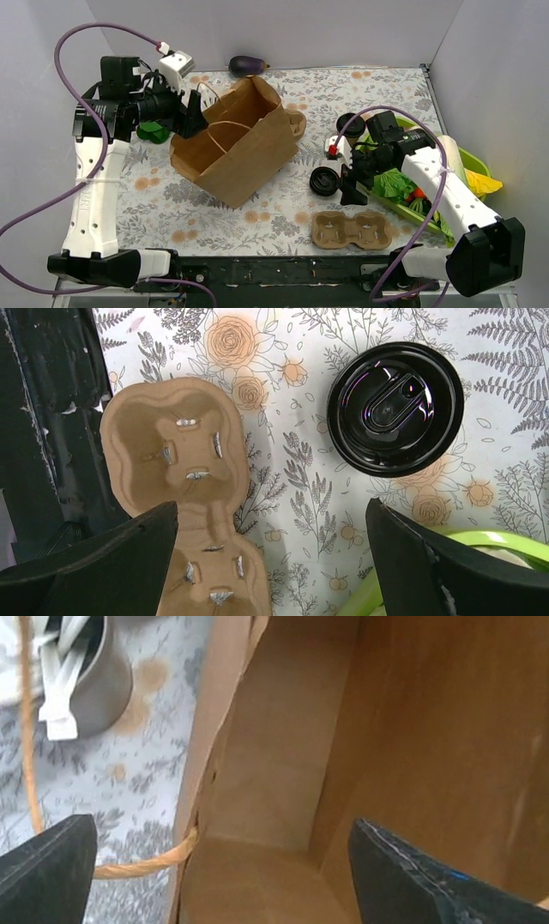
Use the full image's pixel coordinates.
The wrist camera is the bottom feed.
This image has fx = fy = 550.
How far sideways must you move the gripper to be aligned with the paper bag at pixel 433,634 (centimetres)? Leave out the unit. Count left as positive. -12.3
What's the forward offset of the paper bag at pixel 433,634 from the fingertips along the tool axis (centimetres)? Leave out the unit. 18.5
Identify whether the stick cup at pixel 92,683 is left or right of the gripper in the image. left
